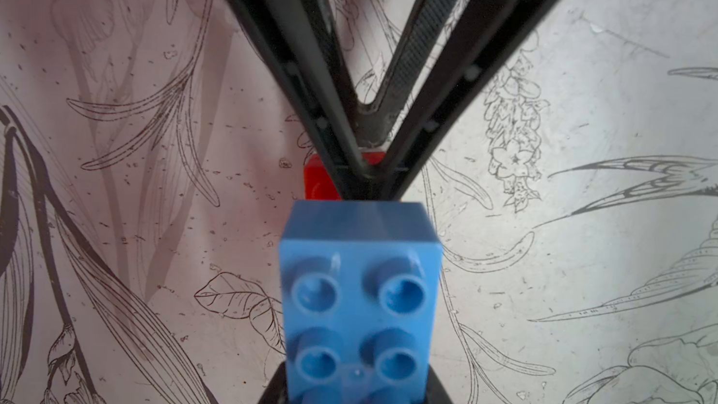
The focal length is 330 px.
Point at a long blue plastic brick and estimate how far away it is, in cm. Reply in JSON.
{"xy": [360, 253], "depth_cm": 6.1}
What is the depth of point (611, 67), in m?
0.14
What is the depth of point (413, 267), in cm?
6.0
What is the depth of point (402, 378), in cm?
6.9
